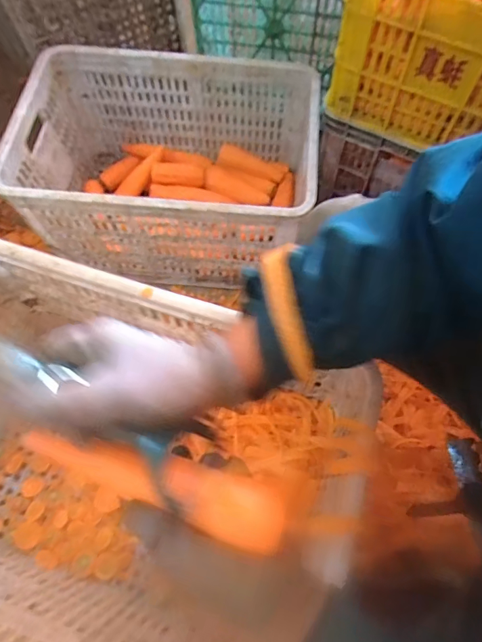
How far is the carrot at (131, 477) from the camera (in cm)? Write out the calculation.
Opposite edges: (25, 435), (285, 528)
Physical size ≈ 17.5 cm
Size in pixels = √((285 - 25)² + (528 - 435)²) = 276 px
Focal length ≈ 410 px
Distance = focal length × physical size / size in pixels = 410 × 17.5 / 276 = 26.0 cm
